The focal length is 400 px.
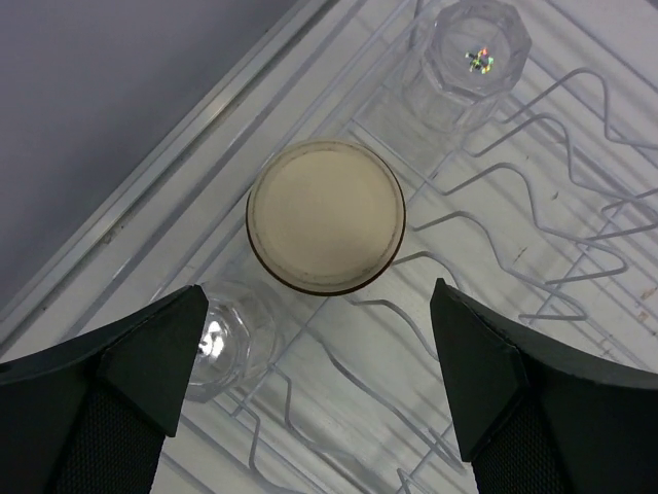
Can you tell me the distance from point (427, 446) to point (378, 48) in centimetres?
27.5

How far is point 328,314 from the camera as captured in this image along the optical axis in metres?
0.27

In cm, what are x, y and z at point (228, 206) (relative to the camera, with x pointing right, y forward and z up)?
(-7.3, 27.3, 3.0)

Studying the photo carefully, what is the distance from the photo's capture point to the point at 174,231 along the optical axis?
0.895 feet

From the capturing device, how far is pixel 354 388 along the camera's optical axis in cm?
27.0

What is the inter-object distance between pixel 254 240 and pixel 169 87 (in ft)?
0.50

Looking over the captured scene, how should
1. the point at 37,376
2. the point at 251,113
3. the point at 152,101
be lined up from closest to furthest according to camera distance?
1. the point at 37,376
2. the point at 152,101
3. the point at 251,113

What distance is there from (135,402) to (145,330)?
0.72 inches

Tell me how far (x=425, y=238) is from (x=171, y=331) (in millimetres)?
192

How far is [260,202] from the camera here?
167mm

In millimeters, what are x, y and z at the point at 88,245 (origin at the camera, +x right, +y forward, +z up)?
(-172, 276, 3)

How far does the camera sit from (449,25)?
0.19 m

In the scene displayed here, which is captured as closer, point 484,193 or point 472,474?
point 472,474

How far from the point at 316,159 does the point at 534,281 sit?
0.19 m

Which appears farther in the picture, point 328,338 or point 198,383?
point 328,338

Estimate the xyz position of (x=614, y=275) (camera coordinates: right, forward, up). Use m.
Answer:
(0.196, 0.279, -0.018)

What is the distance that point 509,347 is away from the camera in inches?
3.35

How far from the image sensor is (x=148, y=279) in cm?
27.1

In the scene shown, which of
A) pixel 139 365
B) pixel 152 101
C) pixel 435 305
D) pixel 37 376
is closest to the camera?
pixel 37 376

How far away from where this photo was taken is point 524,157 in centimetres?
27.9

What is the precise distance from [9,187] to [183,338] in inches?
6.34

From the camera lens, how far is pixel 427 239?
0.903 feet
